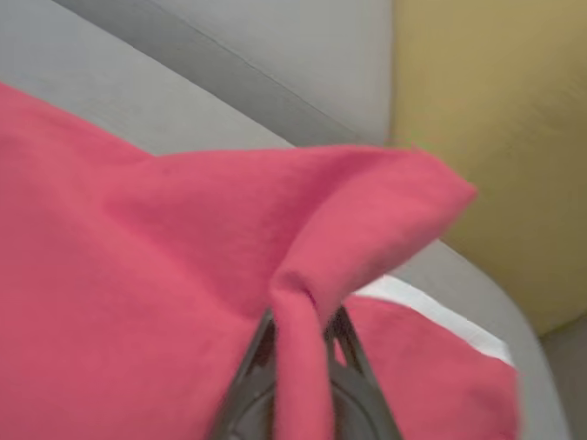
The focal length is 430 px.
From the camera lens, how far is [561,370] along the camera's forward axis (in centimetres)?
52.3

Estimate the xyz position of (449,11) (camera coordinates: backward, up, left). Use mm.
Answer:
(-669, 306, -230)

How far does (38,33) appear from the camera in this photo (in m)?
0.29

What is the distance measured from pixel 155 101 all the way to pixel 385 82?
48.9 centimetres

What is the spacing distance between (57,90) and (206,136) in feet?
0.32

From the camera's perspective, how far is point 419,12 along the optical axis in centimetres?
79.1

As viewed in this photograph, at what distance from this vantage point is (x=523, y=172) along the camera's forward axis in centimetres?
44.1

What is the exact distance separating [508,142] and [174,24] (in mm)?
362

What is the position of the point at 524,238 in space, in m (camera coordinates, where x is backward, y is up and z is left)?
(-0.479, -0.021, -0.261)

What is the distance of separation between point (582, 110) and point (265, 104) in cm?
31.5

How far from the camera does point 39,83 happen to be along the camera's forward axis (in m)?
0.25

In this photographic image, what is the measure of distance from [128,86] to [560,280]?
513mm

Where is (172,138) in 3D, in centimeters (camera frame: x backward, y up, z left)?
(-29.4, 5.3, 8.0)

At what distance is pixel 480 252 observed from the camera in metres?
0.50

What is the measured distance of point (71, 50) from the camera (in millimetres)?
300

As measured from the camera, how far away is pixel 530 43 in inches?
17.27

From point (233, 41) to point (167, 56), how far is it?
7.5 centimetres

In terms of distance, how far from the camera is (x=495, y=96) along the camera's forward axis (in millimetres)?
448

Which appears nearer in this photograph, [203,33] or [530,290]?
[203,33]
